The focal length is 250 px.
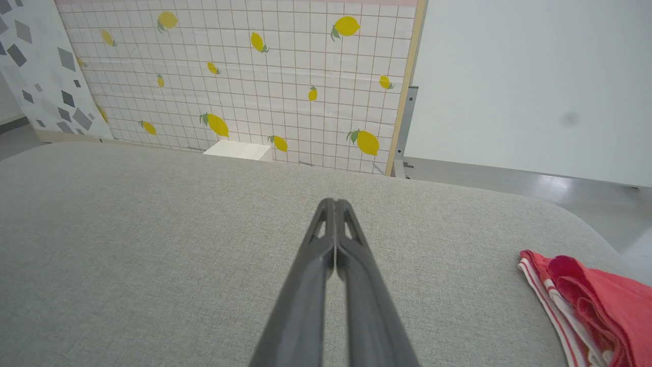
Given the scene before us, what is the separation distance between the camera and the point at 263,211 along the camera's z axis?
13.04 inches

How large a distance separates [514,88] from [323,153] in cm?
71.7

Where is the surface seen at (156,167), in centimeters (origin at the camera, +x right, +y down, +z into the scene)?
(-28.9, -2.4, 42.4)

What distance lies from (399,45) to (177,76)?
792 millimetres

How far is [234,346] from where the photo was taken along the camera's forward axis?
198mm

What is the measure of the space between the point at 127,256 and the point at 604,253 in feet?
1.885

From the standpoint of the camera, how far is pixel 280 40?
0.786 metres

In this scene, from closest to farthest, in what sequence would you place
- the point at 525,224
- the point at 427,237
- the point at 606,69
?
the point at 427,237 < the point at 525,224 < the point at 606,69

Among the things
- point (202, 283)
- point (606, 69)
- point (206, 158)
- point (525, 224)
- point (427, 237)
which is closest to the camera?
point (202, 283)

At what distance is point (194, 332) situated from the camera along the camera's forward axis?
20.5 cm

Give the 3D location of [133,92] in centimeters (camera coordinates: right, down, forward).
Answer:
(-78.5, -36.7, 99.9)

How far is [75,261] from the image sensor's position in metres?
0.254

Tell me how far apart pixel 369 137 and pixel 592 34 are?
2.495 ft

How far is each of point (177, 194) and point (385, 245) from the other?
293 mm

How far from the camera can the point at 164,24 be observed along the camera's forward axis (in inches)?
32.41

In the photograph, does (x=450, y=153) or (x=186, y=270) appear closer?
(x=186, y=270)

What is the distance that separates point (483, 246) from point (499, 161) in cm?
90.7

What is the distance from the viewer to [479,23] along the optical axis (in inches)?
31.25

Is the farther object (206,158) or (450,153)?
(450,153)

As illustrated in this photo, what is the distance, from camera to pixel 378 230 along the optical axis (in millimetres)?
311

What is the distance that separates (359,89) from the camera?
818 millimetres

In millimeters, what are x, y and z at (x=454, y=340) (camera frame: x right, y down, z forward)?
(107, 133, 208)

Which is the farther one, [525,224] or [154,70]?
[154,70]
